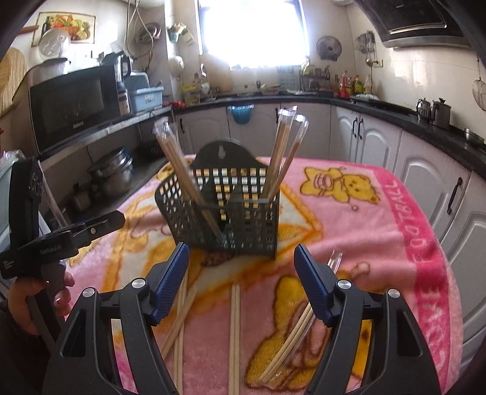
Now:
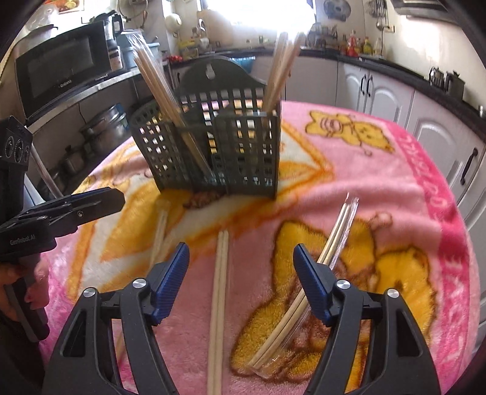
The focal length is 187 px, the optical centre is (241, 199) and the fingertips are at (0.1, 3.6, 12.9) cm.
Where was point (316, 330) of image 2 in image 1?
[308, 353]
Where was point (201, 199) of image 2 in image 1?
[215, 259]
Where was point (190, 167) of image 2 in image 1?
[207, 233]
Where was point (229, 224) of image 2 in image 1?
[240, 280]
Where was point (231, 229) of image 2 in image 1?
[241, 284]
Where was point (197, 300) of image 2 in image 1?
[218, 336]
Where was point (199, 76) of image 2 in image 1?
[212, 154]
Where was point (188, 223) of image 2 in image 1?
[206, 278]
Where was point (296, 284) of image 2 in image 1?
[291, 321]
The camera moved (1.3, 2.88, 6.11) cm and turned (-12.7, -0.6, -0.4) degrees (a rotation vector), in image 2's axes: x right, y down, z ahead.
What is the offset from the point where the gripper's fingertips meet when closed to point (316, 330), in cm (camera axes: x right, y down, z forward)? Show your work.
In image 1: (308, 353)
Lens distortion: too large to triangulate
Depth by eye ≈ 11.5 cm
Right of the camera ≈ 6.2 cm
Down from the camera ≈ 10.6 cm
Offset = (right, down, depth) − fingertips = (6.2, 10.6, 11.5) − (0.1, 3.6, 12.9) = (6.1, 7.0, -1.4) cm
Between the fingers? no
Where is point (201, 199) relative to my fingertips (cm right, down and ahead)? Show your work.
In image 1: (215, 259)
Lens distortion: small
Without the rotation = (215, 259) rotated by (12.7, 0.6, 0.4) degrees = (218, 215)
Parallax in x = 218 − 201 = 17 px
Pixels from centre = 218 − 241 = -23 px
Depth = (focal length × move right − pixels from centre × move ahead) / parallax = (187 × 1.3 − (-23) × 6.11) / 17 = (243.1 − (-140.53)) / 17 = 383.63 / 17 = 22.6 cm
Right of the camera = (x − centre x) × depth / focal length = (201 − 241) × 22.6 / 187 = -4.8 cm
Down from the camera = (y − centre y) × depth / focal length = (199 − 199) × 22.6 / 187 = 0.0 cm
Offset = (right, down, depth) − fingertips = (-4.8, 0.0, 22.6) − (0.1, 3.6, 12.9) = (-4.9, -3.6, 9.7) cm
Between the fingers? no
